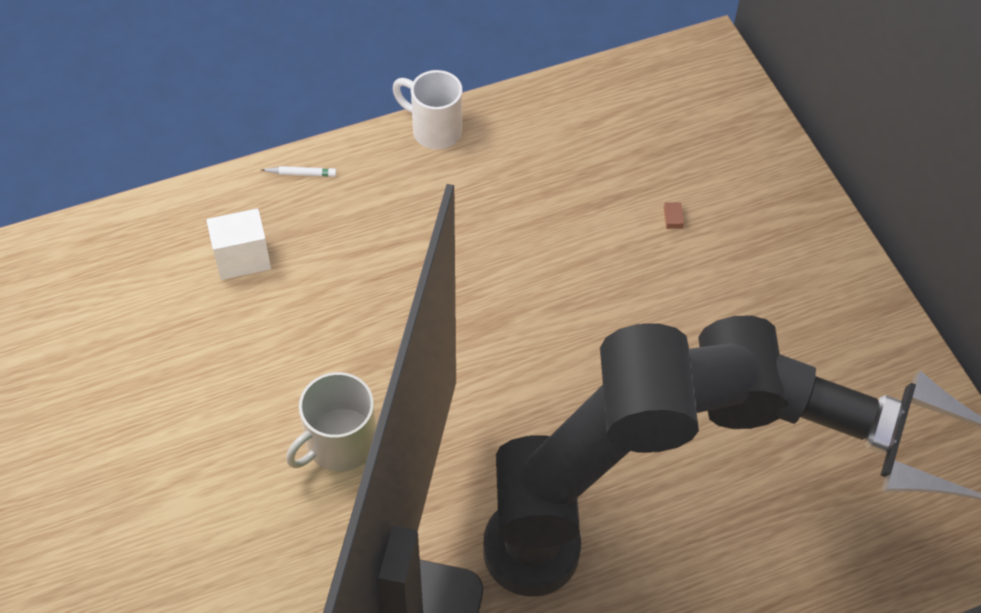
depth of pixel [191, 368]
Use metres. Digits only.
1.80
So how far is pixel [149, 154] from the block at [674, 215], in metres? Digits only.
1.52
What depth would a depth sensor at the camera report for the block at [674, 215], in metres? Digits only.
1.93
